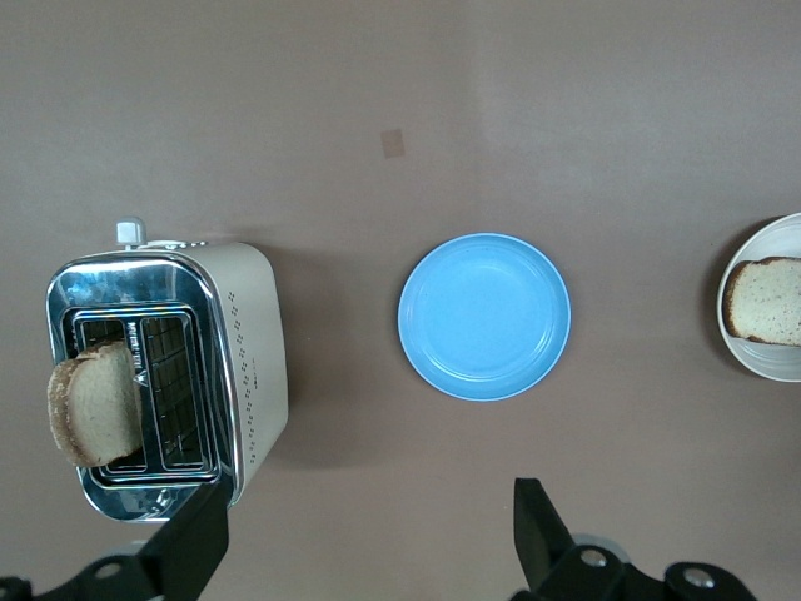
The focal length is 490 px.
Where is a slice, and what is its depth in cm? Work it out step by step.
Position in the image: (93, 393)
Edge pixels: (84, 351), (104, 463)
Size in pixels = √((104 − 84)² + (463 − 351)²) = 114 px
Physical size ≈ 9.6 cm
Depth = focal length × physical size ÷ size in pixels = 490 × 9.6 ÷ 114 = 41.3 cm
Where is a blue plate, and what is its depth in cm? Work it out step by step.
Position in the image: (484, 301)
Edge pixels: (423, 377), (545, 256)
Size in pixels = √((545 − 423)² + (377 − 256)²) = 172 px
Physical size ≈ 19.9 cm
Depth = focal length × physical size ÷ size in pixels = 490 × 19.9 ÷ 172 = 56.7 cm
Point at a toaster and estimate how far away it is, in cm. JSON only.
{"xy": [190, 306], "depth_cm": 40.2}
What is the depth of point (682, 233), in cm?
56.2
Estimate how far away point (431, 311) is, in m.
0.575
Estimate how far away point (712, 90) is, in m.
0.534
